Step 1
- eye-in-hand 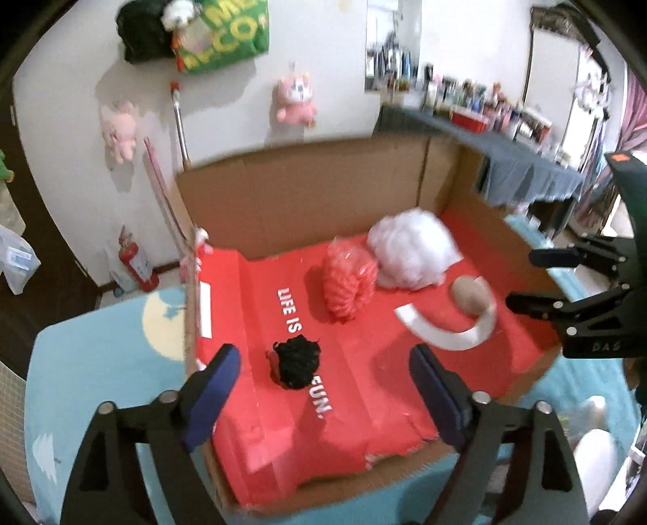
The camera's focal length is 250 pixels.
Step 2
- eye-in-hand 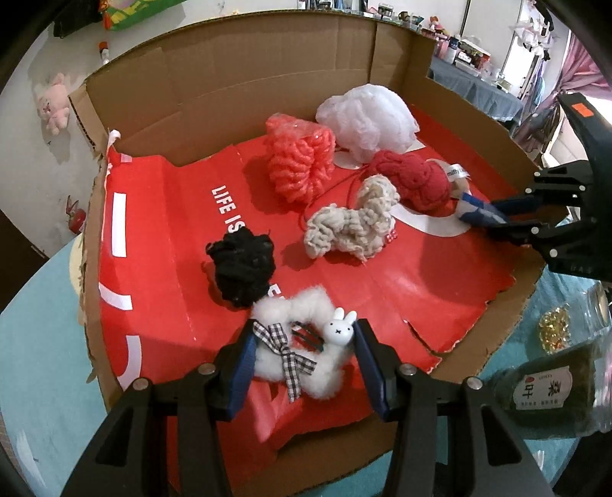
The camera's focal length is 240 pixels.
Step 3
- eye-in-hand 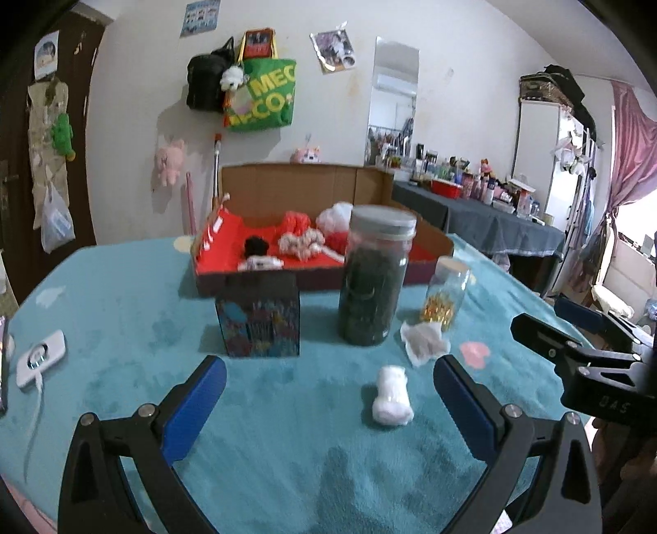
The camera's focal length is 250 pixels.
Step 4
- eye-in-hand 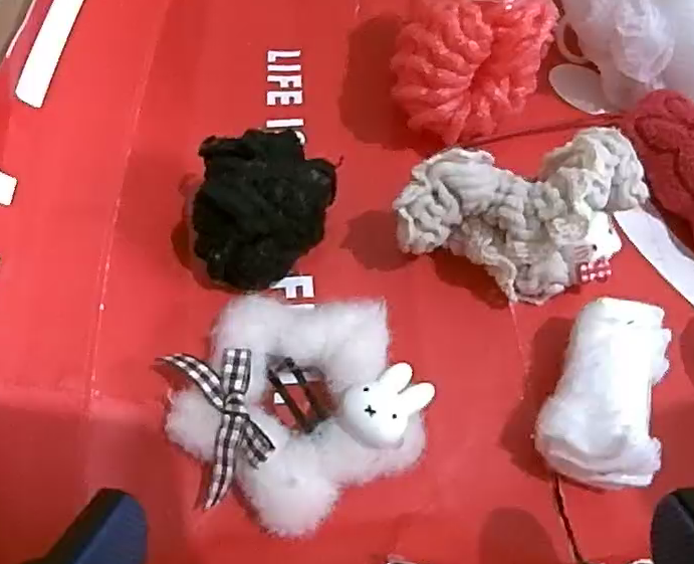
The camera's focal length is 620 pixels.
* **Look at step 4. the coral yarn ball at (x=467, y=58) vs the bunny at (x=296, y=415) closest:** The bunny.
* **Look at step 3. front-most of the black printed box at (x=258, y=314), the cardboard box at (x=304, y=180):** The black printed box.
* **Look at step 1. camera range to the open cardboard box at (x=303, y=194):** 254 mm.
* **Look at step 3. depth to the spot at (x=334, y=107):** 1120 mm.
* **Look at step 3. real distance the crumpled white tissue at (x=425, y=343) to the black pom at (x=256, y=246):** 270 mm.
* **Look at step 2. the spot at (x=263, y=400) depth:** 109 mm.
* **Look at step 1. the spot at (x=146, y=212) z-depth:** 971 mm.
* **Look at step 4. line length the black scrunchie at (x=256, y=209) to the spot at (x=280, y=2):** 140 mm.
